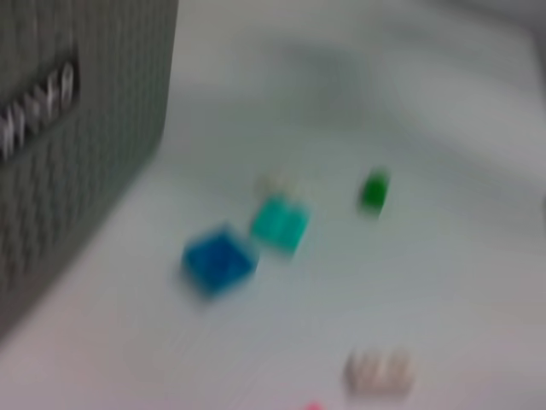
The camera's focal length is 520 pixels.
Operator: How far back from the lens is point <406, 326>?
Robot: ~326 mm
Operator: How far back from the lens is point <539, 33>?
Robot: ~782 mm
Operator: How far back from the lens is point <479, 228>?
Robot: ~425 mm
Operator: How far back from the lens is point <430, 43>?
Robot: ~761 mm
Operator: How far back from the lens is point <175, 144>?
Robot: ~428 mm
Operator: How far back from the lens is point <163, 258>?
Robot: ~328 mm
